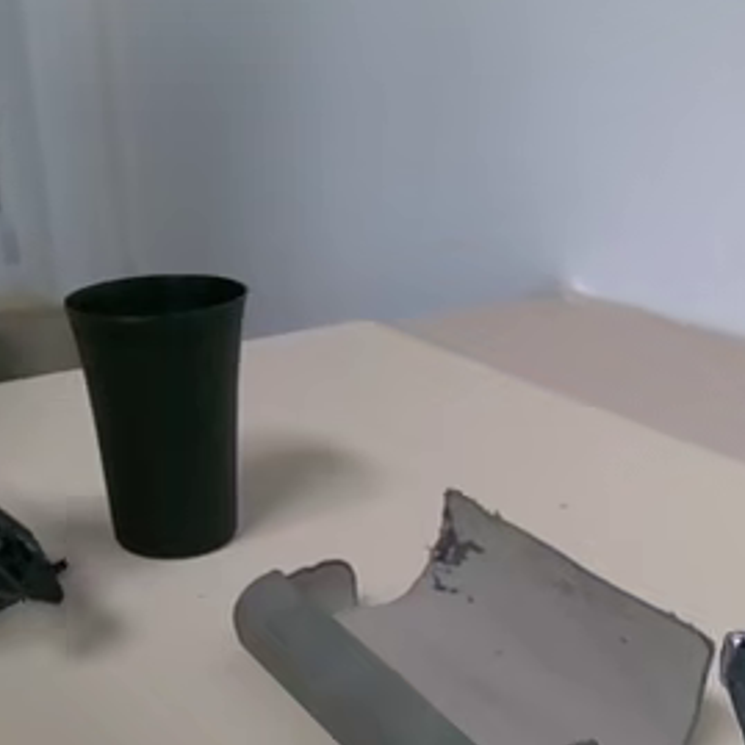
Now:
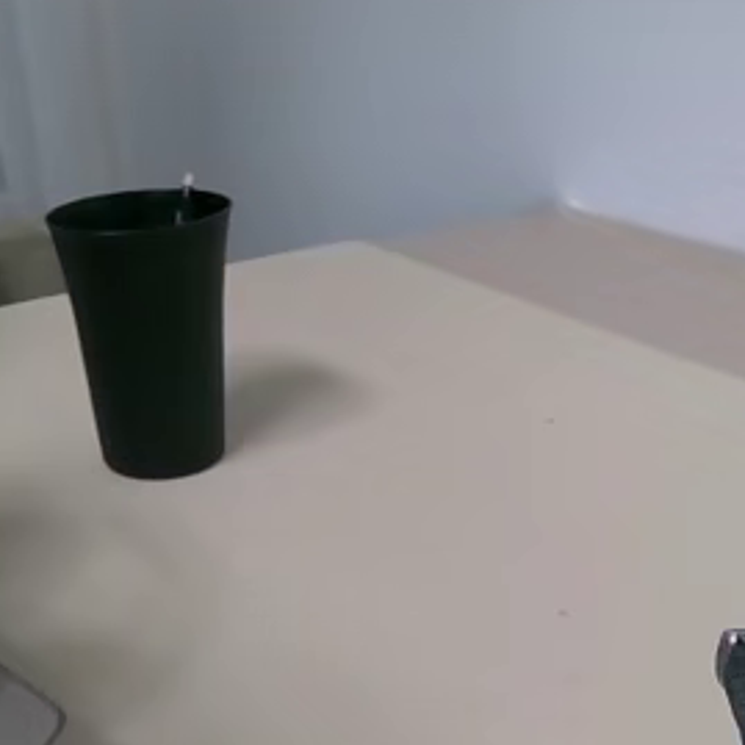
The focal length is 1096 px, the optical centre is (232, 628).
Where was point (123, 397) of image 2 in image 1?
[137, 477]
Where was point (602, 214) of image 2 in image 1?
[608, 299]
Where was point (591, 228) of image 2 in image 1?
[597, 312]
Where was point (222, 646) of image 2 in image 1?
[236, 732]
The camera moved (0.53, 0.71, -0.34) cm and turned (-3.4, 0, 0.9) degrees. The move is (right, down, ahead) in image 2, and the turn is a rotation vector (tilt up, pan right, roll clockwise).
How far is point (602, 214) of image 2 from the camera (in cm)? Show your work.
In image 1: (608, 299)
Lens distortion: small
Without the rotation = (608, 299) rotated by (3.4, 0, -0.9) degrees = (610, 221)
Disparity in x = 610 - 602 = 8 px, too small to triangulate
Estimated depth ~ 82.8 cm
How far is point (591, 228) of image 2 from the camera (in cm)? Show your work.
In image 1: (597, 312)
Lens distortion: small
Without the rotation = (597, 312) rotated by (3.4, 0, -0.9) degrees = (598, 234)
Disparity in x = 598 - 591 = 7 px, too small to triangulate
Estimated depth ~ 84.8 cm
